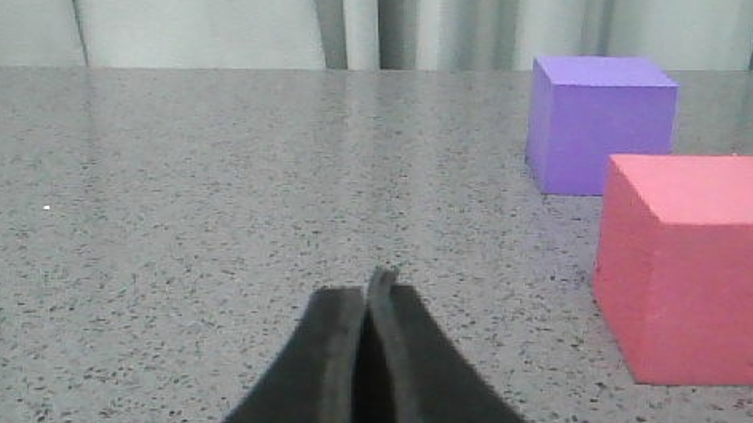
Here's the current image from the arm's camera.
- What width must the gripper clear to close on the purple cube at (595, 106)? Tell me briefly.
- Just about 7.6 cm.
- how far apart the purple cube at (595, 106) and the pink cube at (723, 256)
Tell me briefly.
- Just about 15.7 cm.
